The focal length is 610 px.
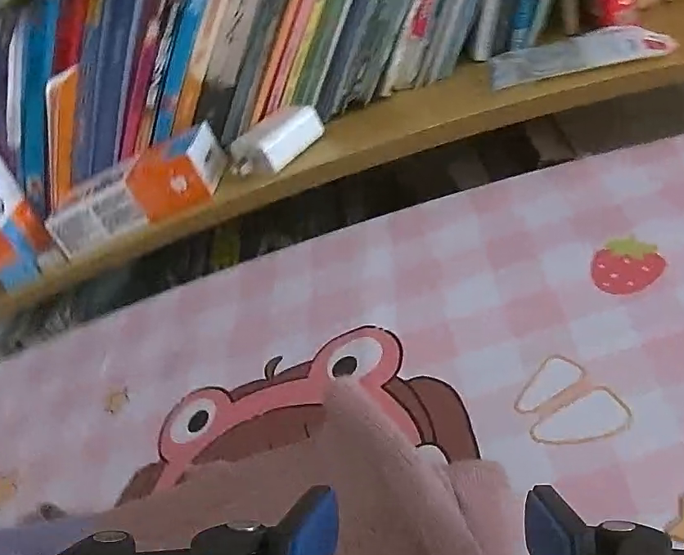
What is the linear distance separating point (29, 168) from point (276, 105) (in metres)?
0.226

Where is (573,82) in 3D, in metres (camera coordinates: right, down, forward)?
(0.141, -0.126, 0.352)

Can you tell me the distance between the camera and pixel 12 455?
0.372 metres

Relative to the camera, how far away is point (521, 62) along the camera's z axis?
15.25 inches

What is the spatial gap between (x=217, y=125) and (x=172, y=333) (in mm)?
168

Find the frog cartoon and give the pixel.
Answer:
[285, 398]

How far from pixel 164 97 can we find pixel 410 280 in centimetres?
24.9

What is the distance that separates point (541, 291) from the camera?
28.0 centimetres

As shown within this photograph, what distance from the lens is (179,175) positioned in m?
0.421

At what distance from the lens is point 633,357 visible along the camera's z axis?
0.752 feet

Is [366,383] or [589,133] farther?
[589,133]

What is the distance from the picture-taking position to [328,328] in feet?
1.067

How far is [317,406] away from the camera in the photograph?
28.4cm

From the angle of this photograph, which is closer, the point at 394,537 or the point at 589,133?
the point at 394,537

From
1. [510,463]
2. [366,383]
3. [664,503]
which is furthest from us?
[366,383]

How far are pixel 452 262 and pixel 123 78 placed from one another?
0.289 m

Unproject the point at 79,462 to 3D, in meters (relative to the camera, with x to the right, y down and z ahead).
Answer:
(-0.161, 0.105, 0.332)

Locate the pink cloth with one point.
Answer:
[399,512]

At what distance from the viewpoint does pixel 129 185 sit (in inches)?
16.77
